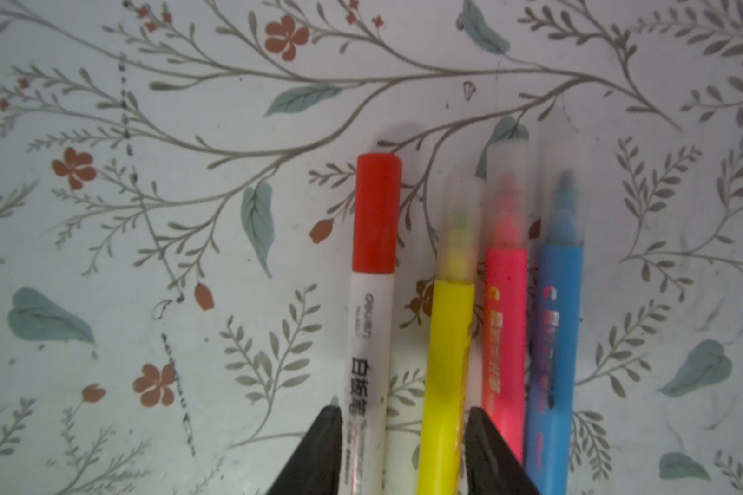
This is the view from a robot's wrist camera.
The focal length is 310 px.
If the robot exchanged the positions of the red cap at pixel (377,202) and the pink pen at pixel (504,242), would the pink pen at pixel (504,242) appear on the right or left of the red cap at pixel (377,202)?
left
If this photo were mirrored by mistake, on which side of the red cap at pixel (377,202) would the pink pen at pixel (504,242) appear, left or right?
left
